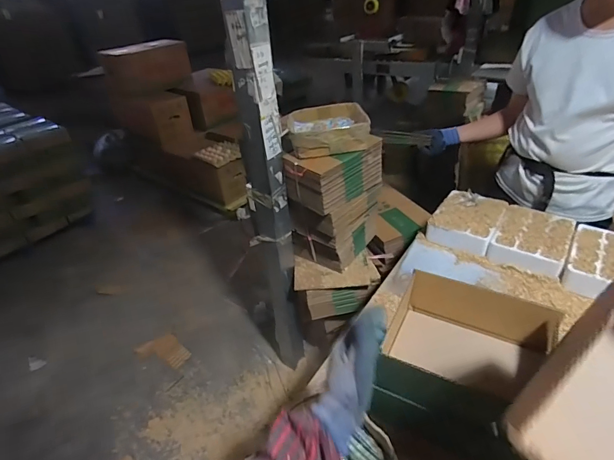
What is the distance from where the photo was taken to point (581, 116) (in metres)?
0.992

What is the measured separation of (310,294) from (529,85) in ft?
3.151

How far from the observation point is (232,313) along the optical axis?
6.678 feet

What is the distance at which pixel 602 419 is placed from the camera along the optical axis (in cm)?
38.9

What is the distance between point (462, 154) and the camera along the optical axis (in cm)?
235.0

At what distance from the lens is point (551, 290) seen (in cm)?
96.0

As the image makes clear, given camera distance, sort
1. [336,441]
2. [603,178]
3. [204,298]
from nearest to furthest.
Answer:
[336,441], [603,178], [204,298]

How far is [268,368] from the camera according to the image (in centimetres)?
169.9

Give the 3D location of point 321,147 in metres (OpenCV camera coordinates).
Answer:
(0.043, -0.243, 1.086)

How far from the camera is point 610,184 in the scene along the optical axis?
1066 millimetres

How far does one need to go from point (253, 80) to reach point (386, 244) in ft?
2.819

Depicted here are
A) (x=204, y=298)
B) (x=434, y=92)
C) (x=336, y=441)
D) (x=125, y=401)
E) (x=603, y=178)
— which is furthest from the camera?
(x=434, y=92)

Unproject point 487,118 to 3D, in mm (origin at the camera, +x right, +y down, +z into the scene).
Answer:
(656, -404, 1337)

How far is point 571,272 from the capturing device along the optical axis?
36.78 inches

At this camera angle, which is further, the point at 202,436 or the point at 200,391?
the point at 200,391

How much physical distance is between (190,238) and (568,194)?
230.9 cm

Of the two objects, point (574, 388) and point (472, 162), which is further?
point (472, 162)

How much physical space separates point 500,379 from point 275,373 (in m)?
1.217

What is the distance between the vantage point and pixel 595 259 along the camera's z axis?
3.127 feet

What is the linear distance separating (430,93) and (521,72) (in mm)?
1302

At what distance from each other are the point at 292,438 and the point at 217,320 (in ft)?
5.695

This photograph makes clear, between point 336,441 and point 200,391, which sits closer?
point 336,441

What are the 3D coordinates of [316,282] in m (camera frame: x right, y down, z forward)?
(0.032, 0.187, 1.311)
